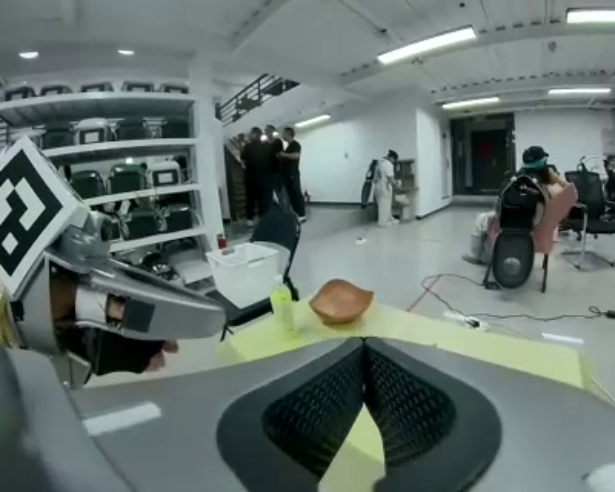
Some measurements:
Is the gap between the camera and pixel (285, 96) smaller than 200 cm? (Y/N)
N

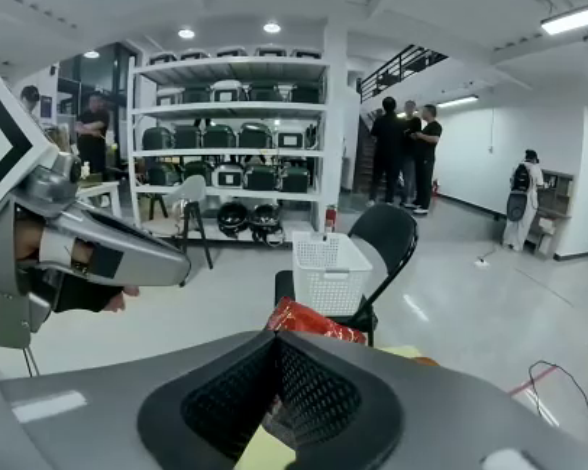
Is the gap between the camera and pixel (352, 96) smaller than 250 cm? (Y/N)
N

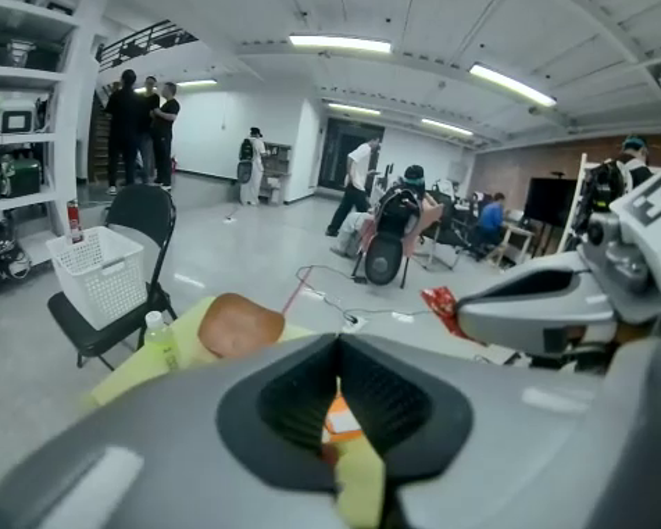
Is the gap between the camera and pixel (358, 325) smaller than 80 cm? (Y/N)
N

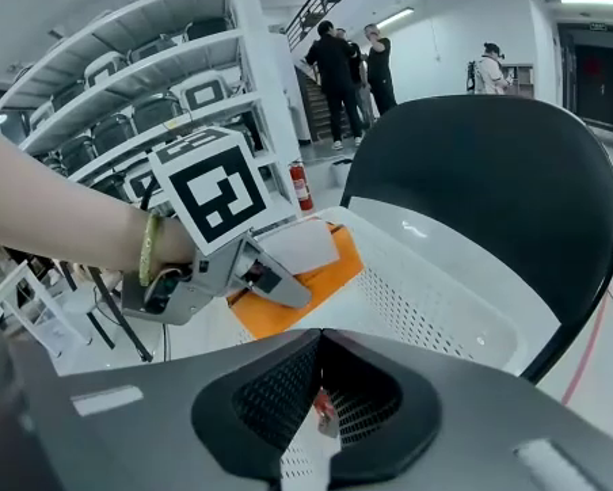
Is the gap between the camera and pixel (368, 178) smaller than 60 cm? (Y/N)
Y

